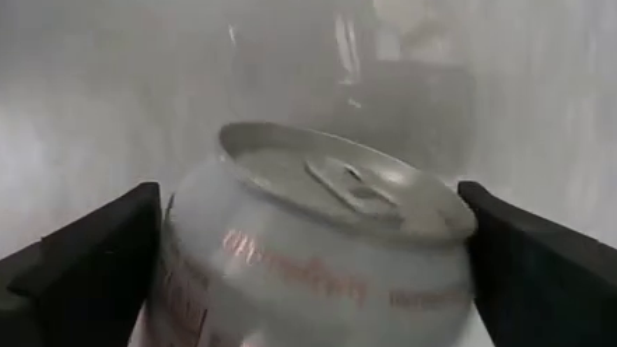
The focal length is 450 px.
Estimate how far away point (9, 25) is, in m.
0.118
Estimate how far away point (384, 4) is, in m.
0.119
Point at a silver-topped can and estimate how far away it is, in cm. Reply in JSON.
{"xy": [314, 284], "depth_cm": 7.3}
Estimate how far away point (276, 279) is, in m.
0.073
